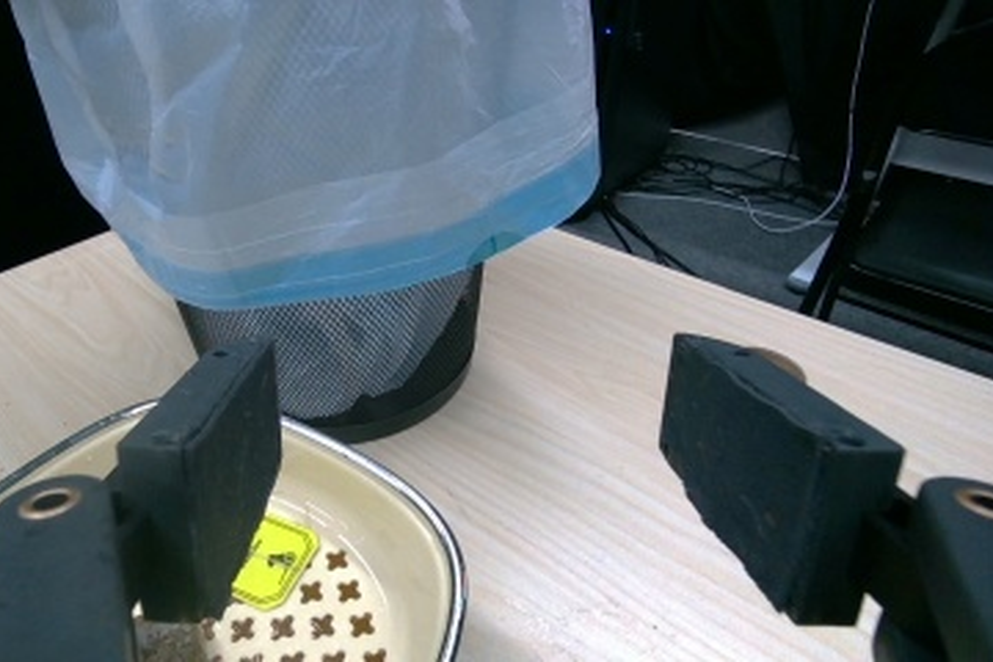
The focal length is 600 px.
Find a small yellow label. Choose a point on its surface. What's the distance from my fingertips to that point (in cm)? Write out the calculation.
Where the fingertips would meet: pixel (465, 365), depth ≈ 11.2 cm
Small yellow label: pixel (282, 547), depth ≈ 18.8 cm
Ahead = object depth - fingertip depth = 18.8 - 11.2 = 7.6 cm
Right of the fingertips ≈ -5.1 cm
Down from the fingertips ≈ 6.2 cm
Distance = √(ahead² + right² + down²) = √(7.6² + (-5.1)² + 6.2²) = 11.1 cm
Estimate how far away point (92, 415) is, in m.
0.388
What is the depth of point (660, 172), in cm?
218.1
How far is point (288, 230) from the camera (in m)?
0.241
